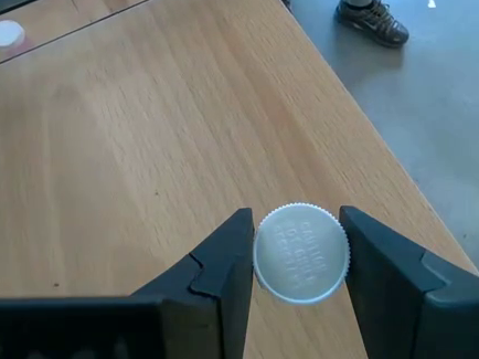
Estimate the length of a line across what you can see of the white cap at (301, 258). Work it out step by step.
Actual size ≈ 2.6 cm
Edge pixels: (301, 203), (301, 304)
Apparent size = 304 - 203 = 101 px
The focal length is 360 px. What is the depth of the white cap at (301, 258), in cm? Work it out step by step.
Distance = focal length × actual size / apparent size = 360 × 2.6 / 101 = 9.3 cm
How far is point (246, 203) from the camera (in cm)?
15.8
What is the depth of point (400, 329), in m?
0.07
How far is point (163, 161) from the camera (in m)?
0.16
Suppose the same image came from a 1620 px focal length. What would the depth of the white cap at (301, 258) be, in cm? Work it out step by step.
Distance = focal length × actual size / apparent size = 1620 × 2.6 / 101 = 41.7 cm
